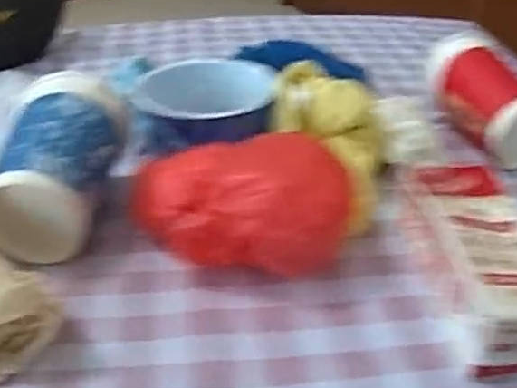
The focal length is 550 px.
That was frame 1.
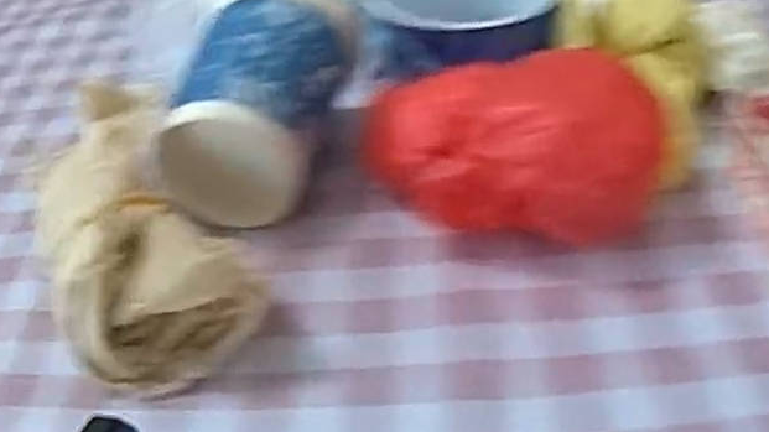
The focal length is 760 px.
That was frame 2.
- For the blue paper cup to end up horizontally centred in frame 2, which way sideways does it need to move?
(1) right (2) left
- (1) right
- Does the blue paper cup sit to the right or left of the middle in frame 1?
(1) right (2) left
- (2) left
